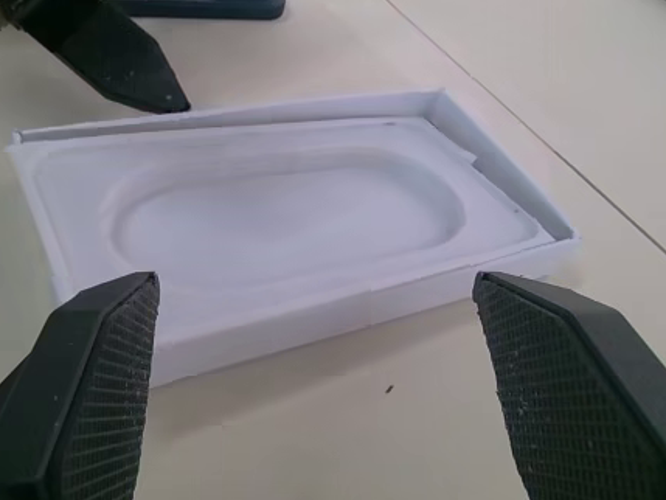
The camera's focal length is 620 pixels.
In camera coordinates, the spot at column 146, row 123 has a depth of 206 mm.
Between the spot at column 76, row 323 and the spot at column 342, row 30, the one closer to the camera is the spot at column 76, row 323.
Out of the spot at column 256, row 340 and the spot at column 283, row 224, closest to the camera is the spot at column 256, row 340.
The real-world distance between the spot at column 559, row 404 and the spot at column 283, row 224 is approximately 144 mm.
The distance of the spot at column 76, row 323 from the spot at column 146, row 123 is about 148 mm.
